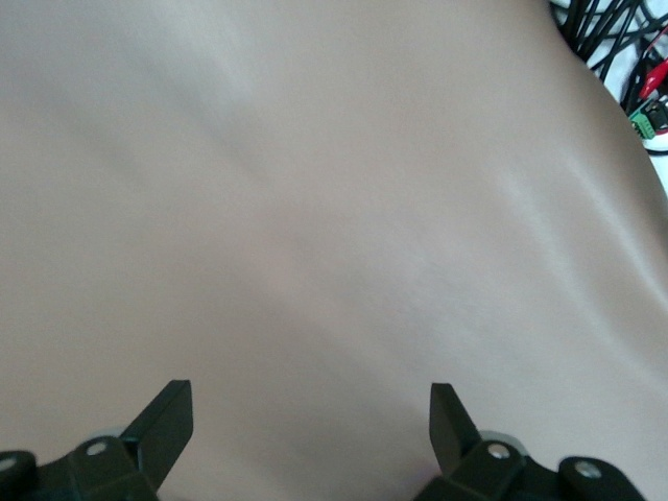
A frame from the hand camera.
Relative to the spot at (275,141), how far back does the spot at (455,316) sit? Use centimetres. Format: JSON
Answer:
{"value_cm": 5.6}
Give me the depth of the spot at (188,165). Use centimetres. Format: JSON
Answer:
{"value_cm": 32.9}
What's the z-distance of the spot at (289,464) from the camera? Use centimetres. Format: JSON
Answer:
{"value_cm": 41.2}
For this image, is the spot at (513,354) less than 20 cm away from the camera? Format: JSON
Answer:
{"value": false}
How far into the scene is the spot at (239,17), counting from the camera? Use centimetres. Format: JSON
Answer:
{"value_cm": 30.4}
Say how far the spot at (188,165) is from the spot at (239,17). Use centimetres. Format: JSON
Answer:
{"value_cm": 12.0}
